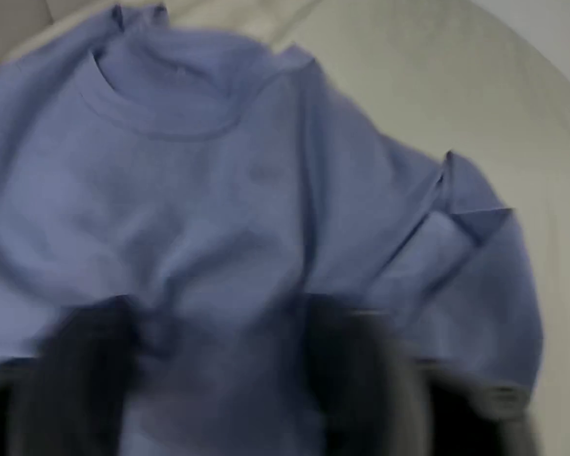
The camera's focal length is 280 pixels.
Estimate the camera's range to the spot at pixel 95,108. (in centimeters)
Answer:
around 15.0 centimeters
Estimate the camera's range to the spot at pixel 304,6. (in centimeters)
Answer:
around 23.8 centimeters
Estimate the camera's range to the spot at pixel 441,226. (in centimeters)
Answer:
around 18.3 centimeters
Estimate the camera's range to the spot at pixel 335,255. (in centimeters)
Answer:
around 16.4 centimeters
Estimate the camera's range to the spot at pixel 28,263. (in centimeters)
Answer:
around 11.7 centimeters
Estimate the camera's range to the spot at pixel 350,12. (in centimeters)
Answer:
around 25.4 centimeters
